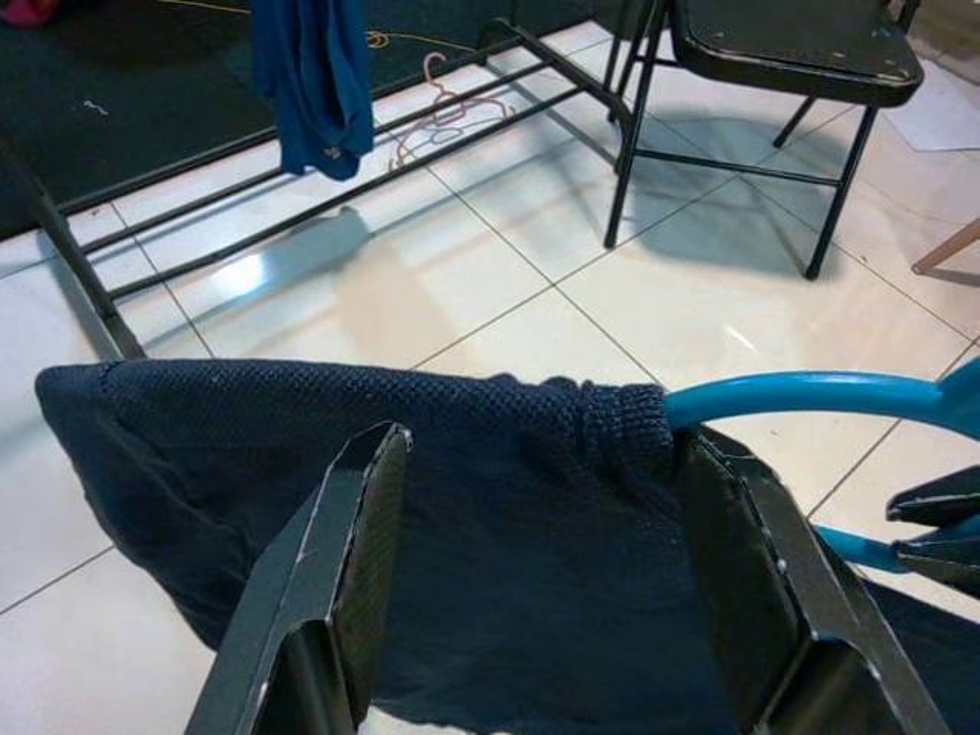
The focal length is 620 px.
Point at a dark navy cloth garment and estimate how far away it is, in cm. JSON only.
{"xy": [311, 69], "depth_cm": 75.8}
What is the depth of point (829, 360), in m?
1.077
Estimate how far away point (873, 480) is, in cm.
96.4
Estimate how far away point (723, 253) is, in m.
1.179
